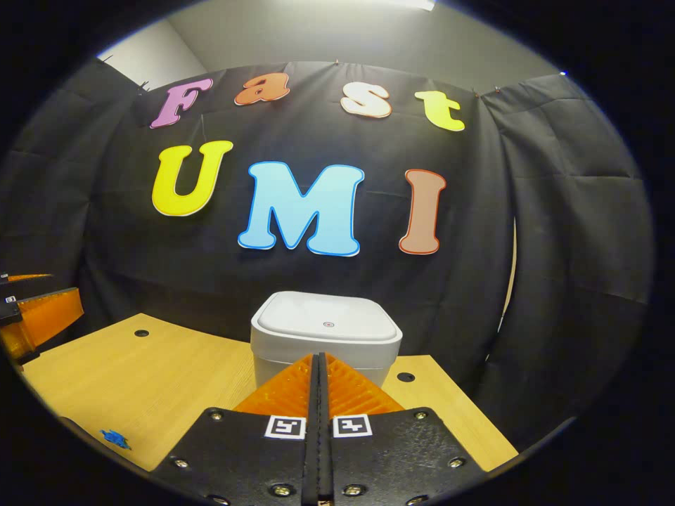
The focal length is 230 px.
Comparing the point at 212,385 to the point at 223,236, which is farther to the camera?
the point at 223,236

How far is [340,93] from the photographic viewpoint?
62.4 centimetres

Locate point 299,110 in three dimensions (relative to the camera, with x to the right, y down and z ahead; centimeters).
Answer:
(-11.5, -55.3, 61.2)

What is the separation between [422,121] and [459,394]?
3.227 ft

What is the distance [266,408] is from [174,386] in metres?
0.458

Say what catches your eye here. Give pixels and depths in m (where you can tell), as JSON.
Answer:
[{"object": "black cloth wall", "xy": [541, 232]}, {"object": "garbage bin", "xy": [326, 337], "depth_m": 0.244}]

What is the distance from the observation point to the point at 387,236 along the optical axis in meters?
0.649

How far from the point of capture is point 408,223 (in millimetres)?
653

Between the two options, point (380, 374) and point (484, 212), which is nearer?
point (380, 374)

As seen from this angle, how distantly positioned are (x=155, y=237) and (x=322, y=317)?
0.655 m

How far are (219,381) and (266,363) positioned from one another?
0.289 meters

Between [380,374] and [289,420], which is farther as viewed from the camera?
[380,374]

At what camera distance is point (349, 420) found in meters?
0.063

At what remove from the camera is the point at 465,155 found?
2.137 feet

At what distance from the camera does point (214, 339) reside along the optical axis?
0.605 m

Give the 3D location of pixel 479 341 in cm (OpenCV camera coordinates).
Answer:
(55.5, 37.2, 66.9)

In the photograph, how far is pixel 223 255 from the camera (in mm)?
606

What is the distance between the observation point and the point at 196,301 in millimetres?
607
